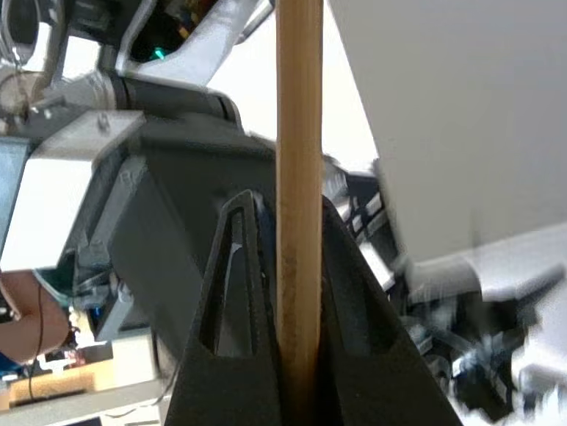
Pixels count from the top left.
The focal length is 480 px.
### Estimate depth: the surface at column 102, row 88. I need it in meters.
roughly 0.459 meters

### What's the range from the camera to the surface at column 94, row 179 in meters?
roughly 0.374 meters

### How far away from the viewer does the surface at column 134, row 174 sit in meters?
roughly 0.397 meters

